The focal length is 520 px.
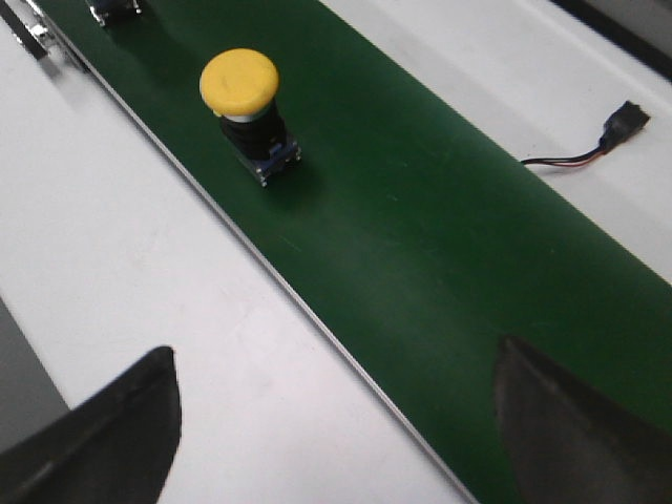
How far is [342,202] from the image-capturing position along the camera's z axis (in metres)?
0.298

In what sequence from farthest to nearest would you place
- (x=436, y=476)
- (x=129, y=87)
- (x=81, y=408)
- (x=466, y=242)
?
1. (x=129, y=87)
2. (x=436, y=476)
3. (x=466, y=242)
4. (x=81, y=408)

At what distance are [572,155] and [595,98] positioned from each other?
56mm

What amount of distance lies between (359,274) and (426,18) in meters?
0.253

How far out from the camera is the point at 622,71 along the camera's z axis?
395 mm

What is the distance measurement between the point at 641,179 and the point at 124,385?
14.63 inches

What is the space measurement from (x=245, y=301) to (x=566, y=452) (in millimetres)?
287

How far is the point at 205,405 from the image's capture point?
329mm

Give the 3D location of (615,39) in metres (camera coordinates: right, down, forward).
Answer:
(0.221, -0.157, 0.408)

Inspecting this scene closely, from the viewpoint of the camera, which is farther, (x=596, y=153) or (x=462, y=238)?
(x=596, y=153)

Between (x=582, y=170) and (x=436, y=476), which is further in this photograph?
(x=582, y=170)

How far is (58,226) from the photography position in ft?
1.250

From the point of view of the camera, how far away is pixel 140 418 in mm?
91

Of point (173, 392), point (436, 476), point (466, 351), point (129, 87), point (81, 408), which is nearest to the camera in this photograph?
point (81, 408)

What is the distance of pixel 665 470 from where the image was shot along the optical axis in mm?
65

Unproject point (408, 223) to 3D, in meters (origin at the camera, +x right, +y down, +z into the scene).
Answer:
(0.043, -0.009, 0.290)

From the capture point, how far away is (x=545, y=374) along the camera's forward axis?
0.093m

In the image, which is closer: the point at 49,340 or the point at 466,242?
the point at 466,242

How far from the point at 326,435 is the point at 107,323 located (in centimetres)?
16.4

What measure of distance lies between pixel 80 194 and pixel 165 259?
0.088 meters

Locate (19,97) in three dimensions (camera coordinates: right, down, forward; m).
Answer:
(-0.258, -0.118, 0.430)

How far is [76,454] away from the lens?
0.238ft

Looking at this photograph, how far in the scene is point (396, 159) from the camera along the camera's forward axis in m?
0.306
